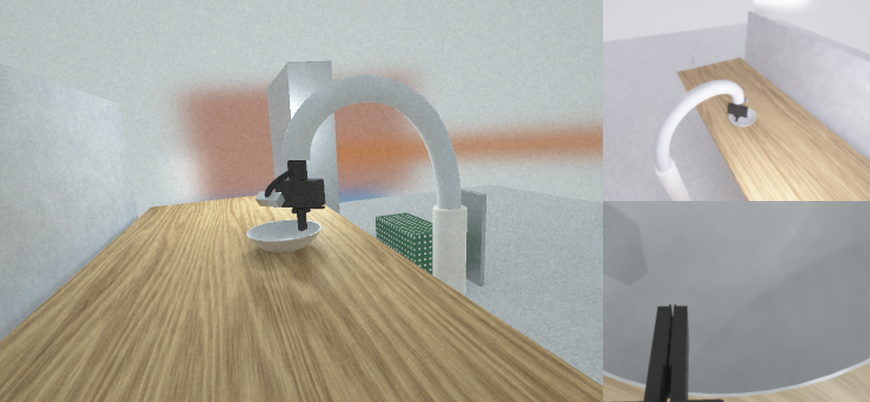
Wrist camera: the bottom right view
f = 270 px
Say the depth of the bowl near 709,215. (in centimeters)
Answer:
I'd say 11.4 centimeters.
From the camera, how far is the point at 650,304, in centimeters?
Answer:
13.3 centimeters from the camera.
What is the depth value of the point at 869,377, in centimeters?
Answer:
Estimated at 22.7 centimeters.
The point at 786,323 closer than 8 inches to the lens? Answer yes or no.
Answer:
Yes.
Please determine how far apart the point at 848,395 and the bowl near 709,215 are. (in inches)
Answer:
Around 7.8 inches.
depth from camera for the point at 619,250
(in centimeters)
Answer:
The point at 619,250 sits about 11.6 centimeters away.
